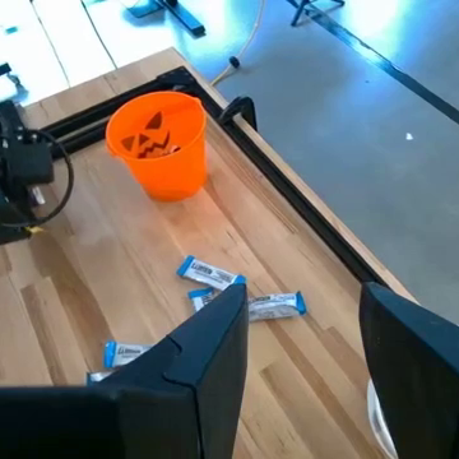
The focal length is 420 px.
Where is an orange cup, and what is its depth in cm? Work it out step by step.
Location: (156, 126)
Edges: (156, 92), (156, 198)
Size in pixels = 198 - 92 = 106 px
True size ~ 16.8 cm
Distance = focal length * true size / size in pixels = 420 * 16.8 / 106 = 66.6 cm
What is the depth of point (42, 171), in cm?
54.8
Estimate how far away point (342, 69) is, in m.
2.24
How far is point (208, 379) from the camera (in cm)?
6.4
